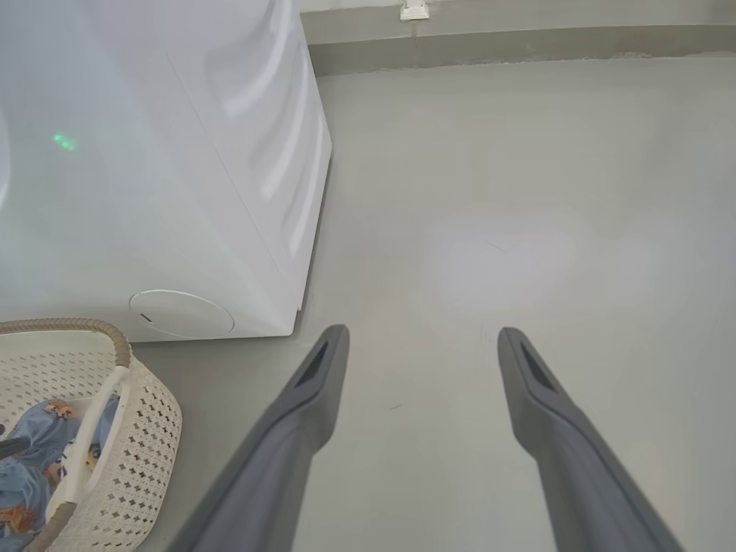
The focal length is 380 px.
How far is pixel (x=336, y=35) from where the picture was taken in cm?

89.9 centimetres.

Give a pixel on a round cover, and its distance along the optical axis in cm.

(x=181, y=313), 43.3 centimetres

From this vantage point, how far off is pixel (x=471, y=268) in cm?

50.8 centimetres.

